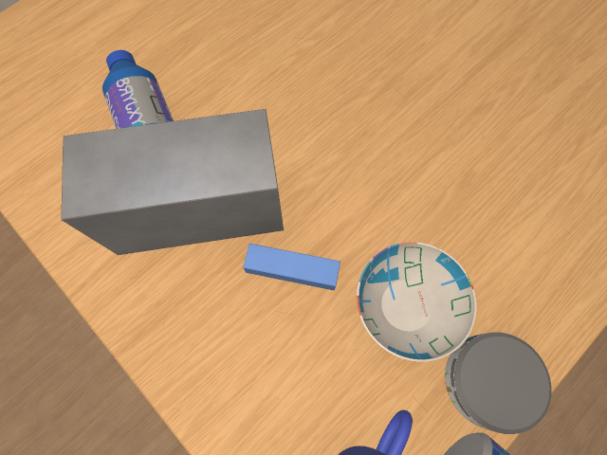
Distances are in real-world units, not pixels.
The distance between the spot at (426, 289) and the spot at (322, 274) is 10.7 cm.
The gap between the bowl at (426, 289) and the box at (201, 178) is 9.3 cm.
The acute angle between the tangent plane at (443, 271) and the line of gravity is 36°.
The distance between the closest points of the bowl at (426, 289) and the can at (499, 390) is 0.7 cm.
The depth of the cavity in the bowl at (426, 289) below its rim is 3.8 cm.
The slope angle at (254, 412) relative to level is 0°.
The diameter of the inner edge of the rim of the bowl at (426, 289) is 10.6 cm.
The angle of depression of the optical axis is 71°.
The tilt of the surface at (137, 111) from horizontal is 2°.
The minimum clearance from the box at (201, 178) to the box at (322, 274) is 1.5 cm.
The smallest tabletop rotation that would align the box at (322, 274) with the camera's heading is 79°.
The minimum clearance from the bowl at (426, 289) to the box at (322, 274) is 2.3 cm.
